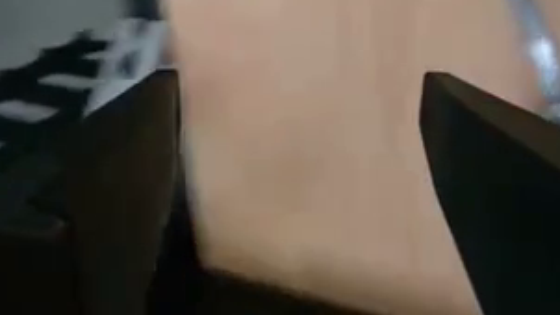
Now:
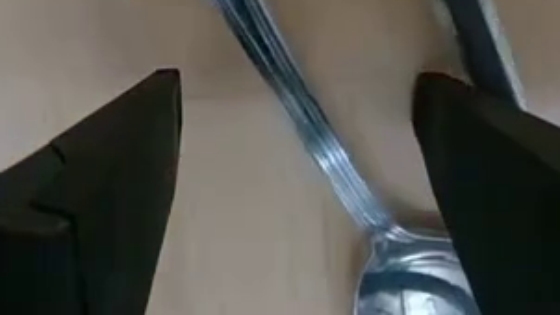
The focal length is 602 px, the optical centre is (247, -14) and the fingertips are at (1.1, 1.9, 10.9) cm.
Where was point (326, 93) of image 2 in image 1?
out of view
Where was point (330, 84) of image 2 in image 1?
out of view
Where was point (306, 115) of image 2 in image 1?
[521, 5]
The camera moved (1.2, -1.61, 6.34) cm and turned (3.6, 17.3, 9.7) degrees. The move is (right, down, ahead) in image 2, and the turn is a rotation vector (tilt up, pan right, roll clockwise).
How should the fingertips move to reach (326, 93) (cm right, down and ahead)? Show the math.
In image 1: out of view, so can't triangulate
Estimated depth ≈ 10.7 cm
Right of the camera = (x − centre x) × depth / focal length = (326 − 247) × 10.7 / 602 = 1.4 cm
Down from the camera = (y − centre y) × depth / focal length = (93 − (-14)) × 10.7 / 602 = 1.9 cm
From the fingertips = (right, down, depth) − fingertips = (1.4, 1.9, 10.7) − (1.1, 1.9, 10.9) = (0.3, 0.0, -0.2) cm
Would the fingertips close on that exact spot? yes
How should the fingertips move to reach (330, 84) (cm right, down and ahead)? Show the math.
In image 1: out of view, so can't triangulate
Estimated depth ≈ 10.7 cm
Right of the camera = (x − centre x) × depth / focal length = (330 − 247) × 10.7 / 602 = 1.5 cm
Down from the camera = (y − centre y) × depth / focal length = (84 − (-14)) × 10.7 / 602 = 1.7 cm
From the fingertips = (right, down, depth) − fingertips = (1.5, 1.7, 10.7) − (1.1, 1.9, 10.9) = (0.4, -0.2, -0.2) cm
Would the fingertips close on that exact spot? yes
